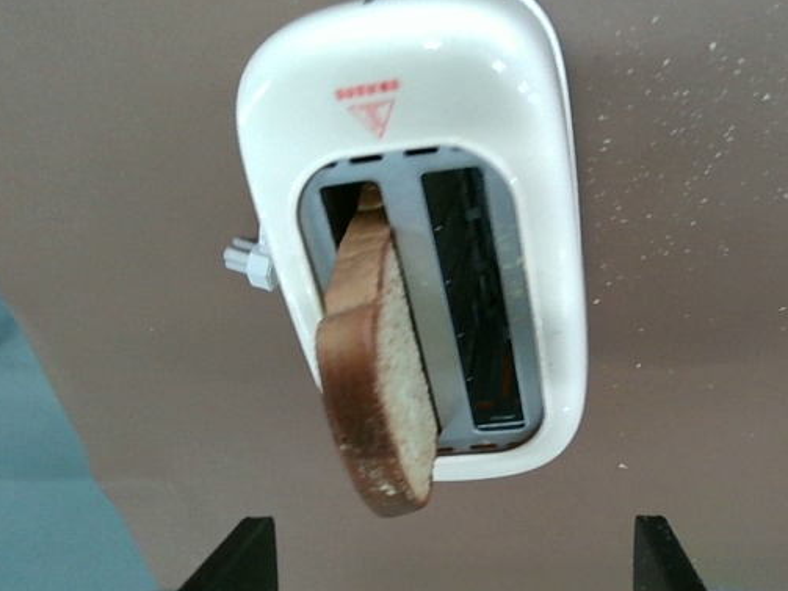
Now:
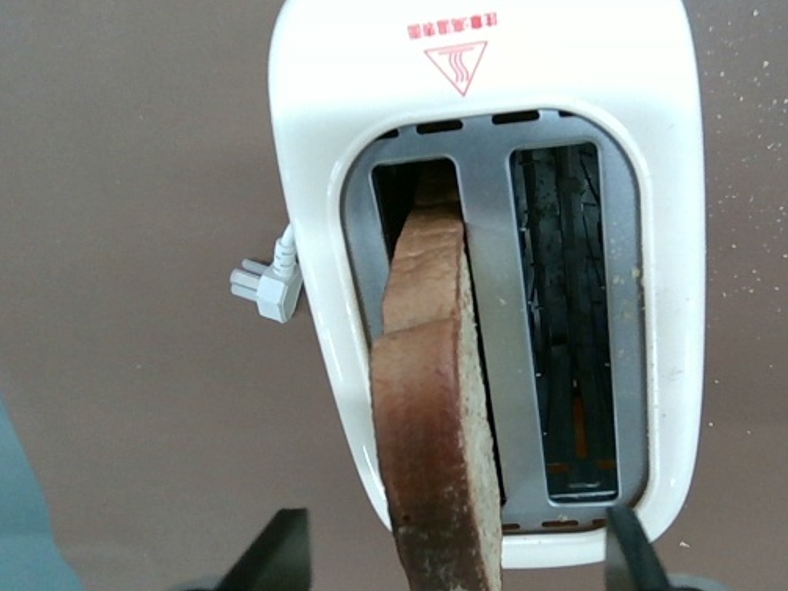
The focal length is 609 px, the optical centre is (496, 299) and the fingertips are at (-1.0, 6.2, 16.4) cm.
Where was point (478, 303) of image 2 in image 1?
[407, 284]
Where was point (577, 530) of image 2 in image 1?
[496, 451]
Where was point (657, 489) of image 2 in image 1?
[551, 420]
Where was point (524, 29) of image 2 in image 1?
[420, 90]
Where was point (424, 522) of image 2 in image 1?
[356, 441]
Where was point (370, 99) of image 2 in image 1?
[312, 143]
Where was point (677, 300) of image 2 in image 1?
[552, 280]
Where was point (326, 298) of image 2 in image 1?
[292, 284]
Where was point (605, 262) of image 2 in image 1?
[497, 254]
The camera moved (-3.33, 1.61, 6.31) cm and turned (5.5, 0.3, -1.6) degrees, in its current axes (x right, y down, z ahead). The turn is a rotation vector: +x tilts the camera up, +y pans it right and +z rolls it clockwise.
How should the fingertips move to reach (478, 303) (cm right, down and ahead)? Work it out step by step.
Same point in image 1: (407, 284)
Lens distortion: small
With the camera's turn undone = (407, 284) rotated by (-5.5, -0.3, 1.6) degrees = (403, 340)
Disparity in x = 403 - 478 = -75 px
Pixels from centre = 403 - 496 = -93 px
Depth = (focal length · move right - pixels from centre · move ahead) / disparity = (609 · (-3.33) - (-93) · 6.31) / (-75) = (-2027.97 - (-586.83)) / (-75) = -1441.14 / (-75) = 19.2 cm
Right of the camera = (x - centre x) · depth / focal length = (478 - 496) · 19.2 / 609 = -0.6 cm
Down from the camera = (y - centre y) · depth / focal length = (303 - 299) · 19.2 / 609 = 0.1 cm
From the fingertips = (right, down, depth) - fingertips = (-0.6, 0.1, 19.2) - (-1.0, 6.2, 16.4) = (0.4, -6.1, 2.8) cm
Between the fingers? no
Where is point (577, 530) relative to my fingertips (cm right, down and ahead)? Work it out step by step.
Same point in image 1: (496, 451)
Lens distortion: small
With the camera's turn undone = (496, 451) rotated by (-5.5, -0.3, 1.6) degrees = (488, 515)
Disparity in x = 488 - 577 = -89 px
Pixels from centre = 488 - 496 = -8 px
Depth = (focal length · move right - pixels from centre · move ahead) / disparity = (609 · (-3.33) - (-8) · 6.31) / (-89) = (-2027.97 - (-50.48)) / (-89) = -1977.49 / (-89) = 22.2 cm
Right of the camera = (x - centre x) · depth / focal length = (577 - 496) · 22.2 / 609 = 3.0 cm
Down from the camera = (y - centre y) · depth / focal length = (530 - 299) · 22.2 / 609 = 8.4 cm
From the fingertips = (right, down, depth) - fingertips = (3.0, 8.4, 22.2) - (-1.0, 6.2, 16.4) = (4.0, 2.2, 5.8) cm
Between the fingers? no
